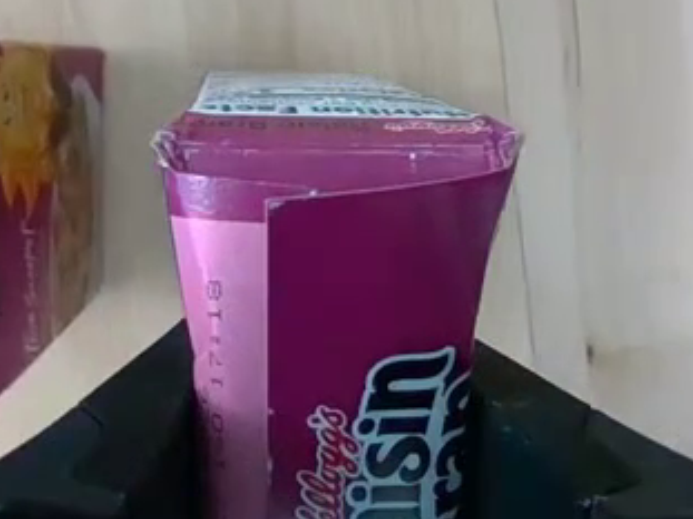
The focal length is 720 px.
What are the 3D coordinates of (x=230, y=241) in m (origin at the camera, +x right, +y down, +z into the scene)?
(-0.012, -0.002, 0.072)

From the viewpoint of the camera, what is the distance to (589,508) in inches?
2.50

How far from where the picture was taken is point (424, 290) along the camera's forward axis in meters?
0.076

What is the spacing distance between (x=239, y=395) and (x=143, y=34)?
0.153 meters

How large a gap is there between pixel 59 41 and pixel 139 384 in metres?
0.154

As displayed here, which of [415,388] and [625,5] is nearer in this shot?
[415,388]

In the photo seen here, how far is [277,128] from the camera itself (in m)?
0.073

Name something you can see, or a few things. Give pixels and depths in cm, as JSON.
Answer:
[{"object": "pink cardboard Raisin Bran box", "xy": [335, 355], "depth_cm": 7.6}]

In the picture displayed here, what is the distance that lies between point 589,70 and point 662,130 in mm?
33

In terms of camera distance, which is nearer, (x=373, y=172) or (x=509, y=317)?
(x=373, y=172)

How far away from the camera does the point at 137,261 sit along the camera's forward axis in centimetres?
21.4

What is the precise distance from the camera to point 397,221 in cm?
7.2

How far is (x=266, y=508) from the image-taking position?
81 millimetres

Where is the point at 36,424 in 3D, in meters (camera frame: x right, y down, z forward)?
(-0.101, 0.054, 0.227)

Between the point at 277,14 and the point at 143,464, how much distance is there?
0.537 ft

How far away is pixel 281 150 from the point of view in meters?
0.070

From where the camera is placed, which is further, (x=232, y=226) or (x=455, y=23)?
(x=455, y=23)

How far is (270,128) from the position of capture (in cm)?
7.3
